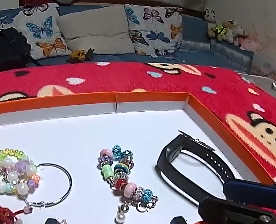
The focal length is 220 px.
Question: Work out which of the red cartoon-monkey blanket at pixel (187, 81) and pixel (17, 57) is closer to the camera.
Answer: The red cartoon-monkey blanket at pixel (187, 81).

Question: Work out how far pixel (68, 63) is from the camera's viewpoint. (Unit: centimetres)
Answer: Roughly 144.5 centimetres.

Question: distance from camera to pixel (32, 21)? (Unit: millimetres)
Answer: Roughly 1434 millimetres.

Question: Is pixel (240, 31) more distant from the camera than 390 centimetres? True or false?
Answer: False.

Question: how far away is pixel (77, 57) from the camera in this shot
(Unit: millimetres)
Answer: Roughly 1441 millimetres.

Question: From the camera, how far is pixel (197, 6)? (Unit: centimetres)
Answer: Roughly 262.7 centimetres.

